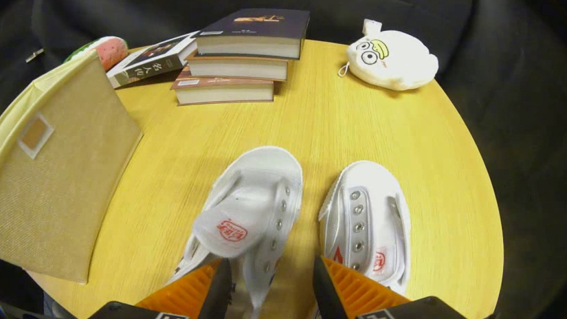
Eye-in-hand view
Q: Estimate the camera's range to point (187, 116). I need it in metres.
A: 0.337
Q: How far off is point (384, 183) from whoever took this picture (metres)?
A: 0.206
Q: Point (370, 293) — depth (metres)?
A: 0.089
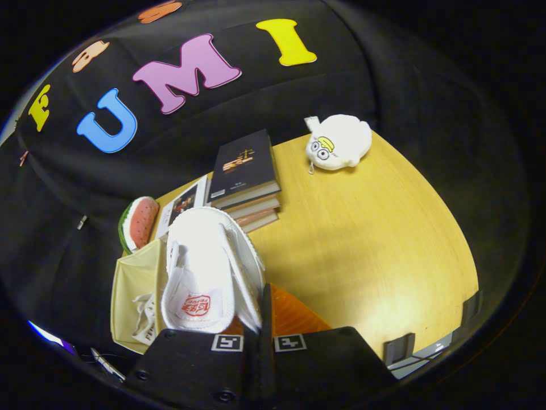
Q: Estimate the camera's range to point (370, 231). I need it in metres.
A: 0.339
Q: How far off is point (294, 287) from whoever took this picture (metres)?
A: 0.332
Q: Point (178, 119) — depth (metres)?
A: 0.620
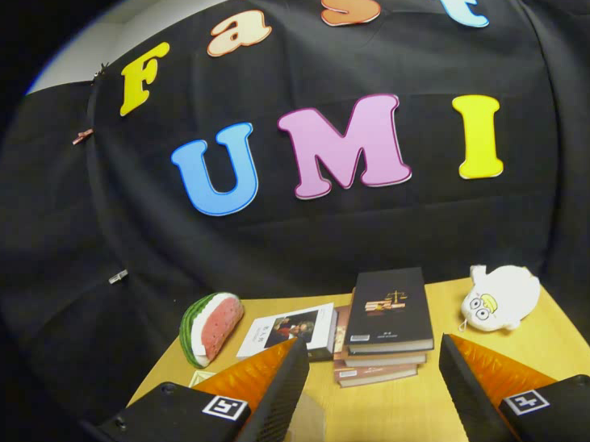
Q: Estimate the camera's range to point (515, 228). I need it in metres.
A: 0.701
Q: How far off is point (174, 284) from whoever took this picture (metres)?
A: 1.096
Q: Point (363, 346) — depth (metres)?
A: 0.420
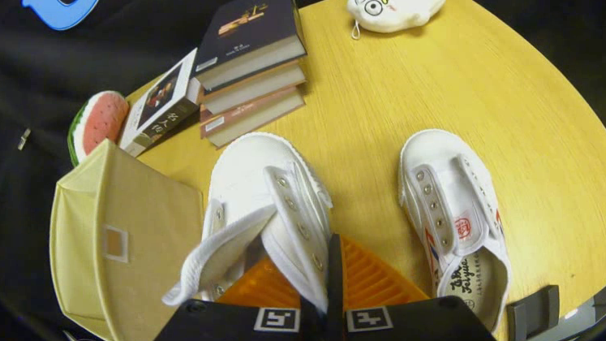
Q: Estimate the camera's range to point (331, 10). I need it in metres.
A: 0.477
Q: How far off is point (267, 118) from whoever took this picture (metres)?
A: 0.388
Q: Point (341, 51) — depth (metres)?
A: 0.402
